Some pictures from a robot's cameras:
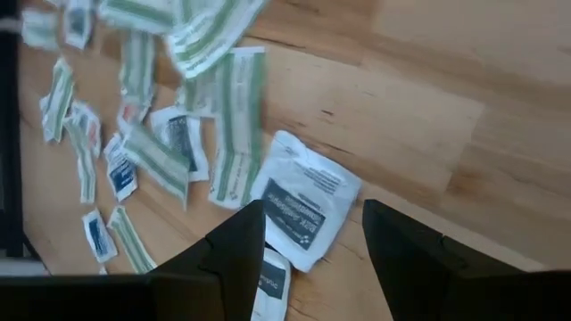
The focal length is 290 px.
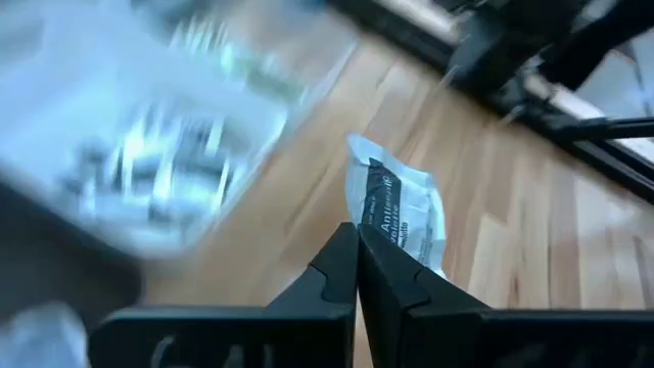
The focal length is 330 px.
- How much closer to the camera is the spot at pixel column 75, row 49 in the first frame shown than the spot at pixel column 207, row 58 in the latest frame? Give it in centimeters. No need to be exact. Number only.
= 6
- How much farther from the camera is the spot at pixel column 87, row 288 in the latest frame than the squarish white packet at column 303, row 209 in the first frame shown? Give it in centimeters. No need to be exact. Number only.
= 8
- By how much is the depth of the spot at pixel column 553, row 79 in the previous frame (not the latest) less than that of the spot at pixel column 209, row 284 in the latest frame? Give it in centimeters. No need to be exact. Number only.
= 16
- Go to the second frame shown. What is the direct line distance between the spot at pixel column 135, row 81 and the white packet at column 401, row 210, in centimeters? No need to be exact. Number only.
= 28
